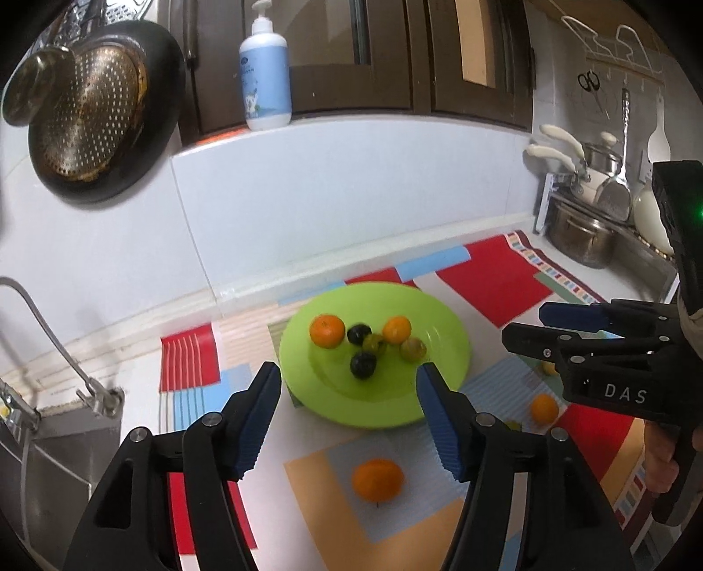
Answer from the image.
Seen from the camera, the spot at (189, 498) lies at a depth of 4.1 cm.
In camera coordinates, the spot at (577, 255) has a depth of 43.9 cm.
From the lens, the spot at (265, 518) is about 16.6 cm away.
